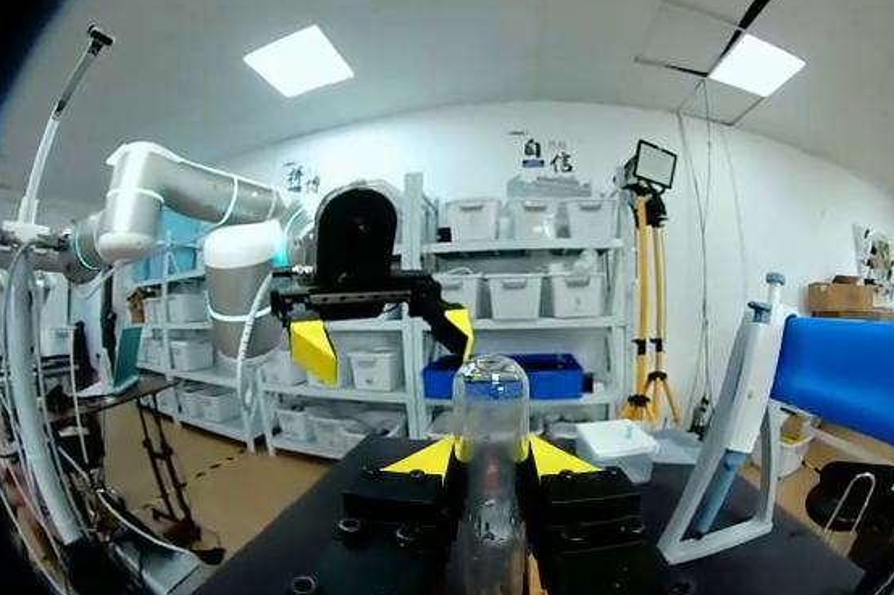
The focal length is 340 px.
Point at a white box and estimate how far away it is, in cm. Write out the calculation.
Position in the image: (513, 291)
Edge pixels: (491, 296), (539, 296)
Size in pixels = 539 − 491 = 48 px
True size ≈ 24.3 cm
Depth = focal length × true size ÷ size in pixels = 340 × 24.3 ÷ 48 = 172.1 cm
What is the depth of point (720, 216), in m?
2.205
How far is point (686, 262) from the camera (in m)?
2.222
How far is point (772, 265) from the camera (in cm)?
218.0
